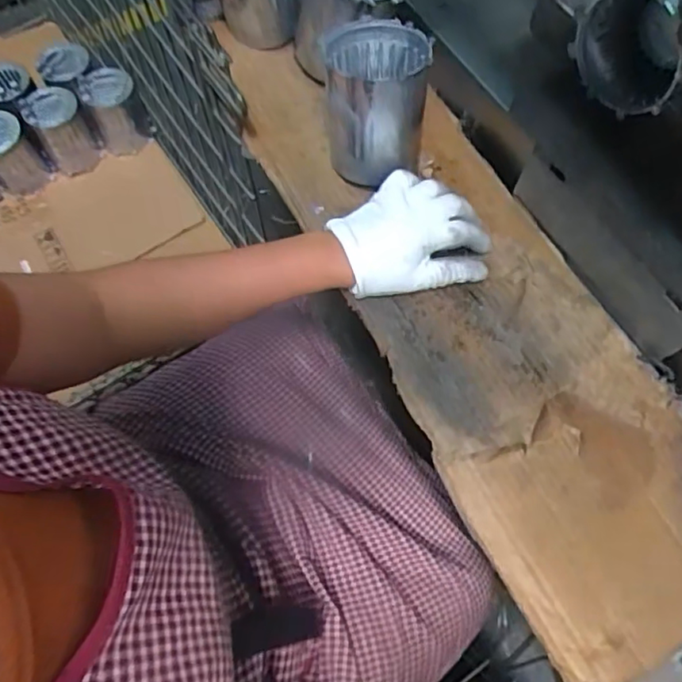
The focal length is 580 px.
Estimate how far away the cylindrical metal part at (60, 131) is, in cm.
101.3
